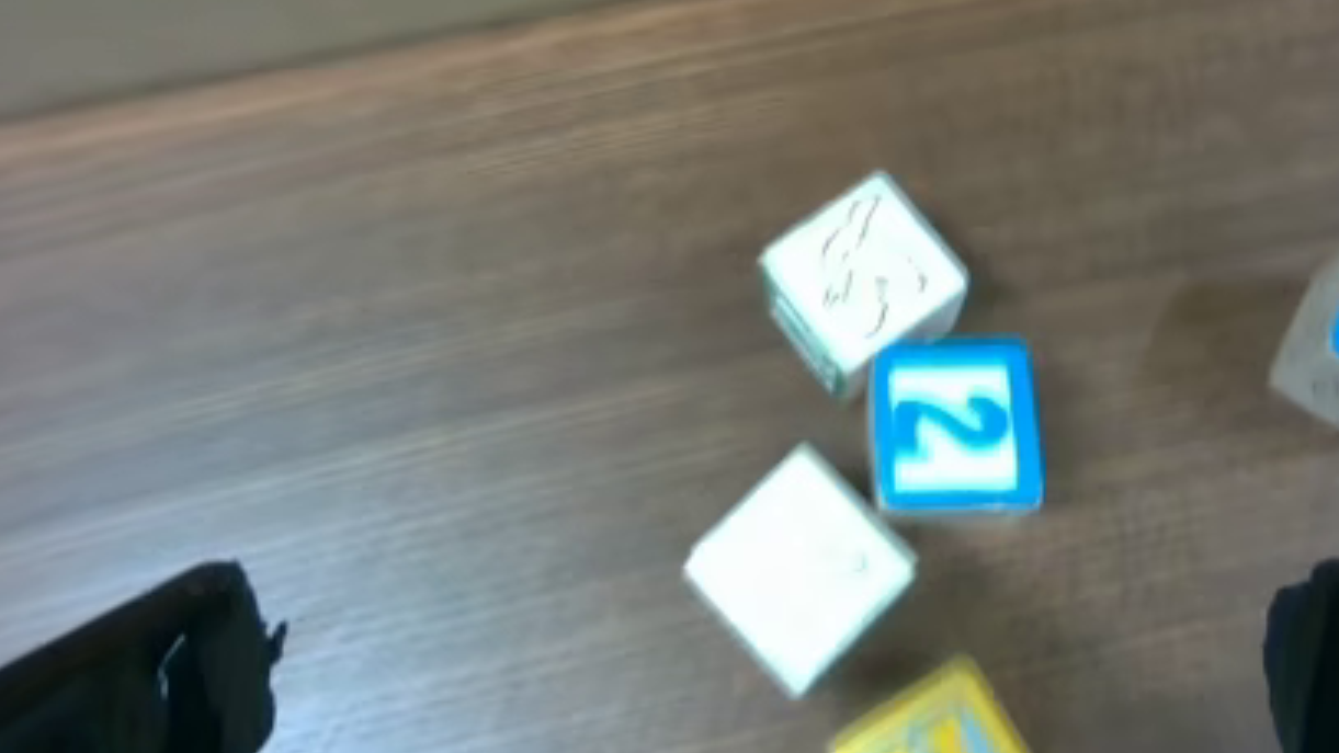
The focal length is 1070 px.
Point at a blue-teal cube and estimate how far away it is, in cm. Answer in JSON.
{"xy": [955, 415], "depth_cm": 20.1}
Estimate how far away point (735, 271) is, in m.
0.249
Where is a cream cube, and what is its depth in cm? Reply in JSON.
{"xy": [860, 271], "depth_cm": 21.4}
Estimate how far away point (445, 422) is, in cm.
23.9
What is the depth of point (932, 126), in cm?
25.9
